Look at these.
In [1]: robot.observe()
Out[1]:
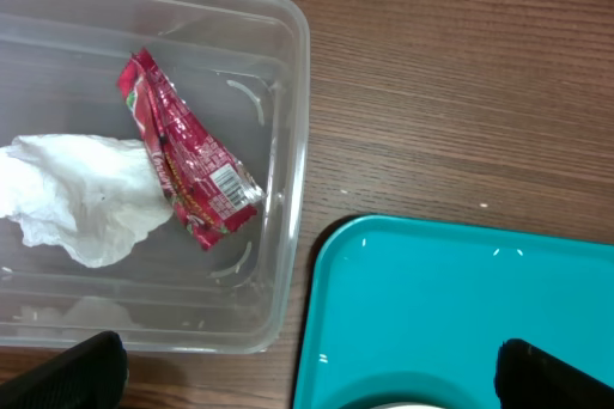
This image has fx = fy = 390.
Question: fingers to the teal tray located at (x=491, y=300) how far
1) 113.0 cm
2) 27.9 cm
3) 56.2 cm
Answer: 2) 27.9 cm

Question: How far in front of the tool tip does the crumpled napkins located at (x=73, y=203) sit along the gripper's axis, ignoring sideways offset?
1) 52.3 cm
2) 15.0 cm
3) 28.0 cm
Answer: 2) 15.0 cm

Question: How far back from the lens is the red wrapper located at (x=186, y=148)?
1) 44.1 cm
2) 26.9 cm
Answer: 2) 26.9 cm

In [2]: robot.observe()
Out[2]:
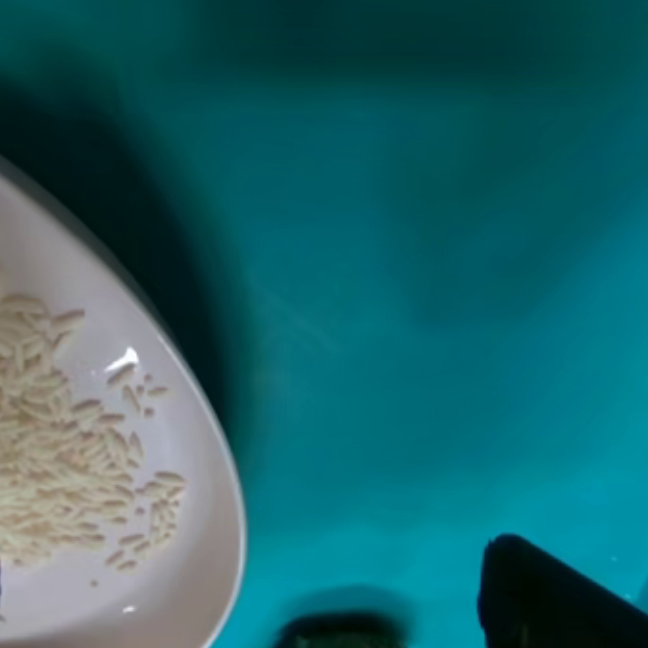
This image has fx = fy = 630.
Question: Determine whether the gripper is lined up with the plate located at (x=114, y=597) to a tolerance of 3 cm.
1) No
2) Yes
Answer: 1) No

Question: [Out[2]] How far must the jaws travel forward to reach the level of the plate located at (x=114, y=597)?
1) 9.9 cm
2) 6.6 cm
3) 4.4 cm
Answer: 3) 4.4 cm

